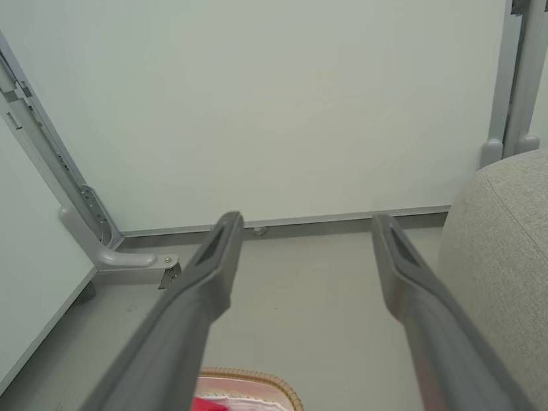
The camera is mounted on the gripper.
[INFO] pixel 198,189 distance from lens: 32.0 in
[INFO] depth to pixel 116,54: 25.5 in
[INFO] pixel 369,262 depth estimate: 29.0 in
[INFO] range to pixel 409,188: 28.2 in
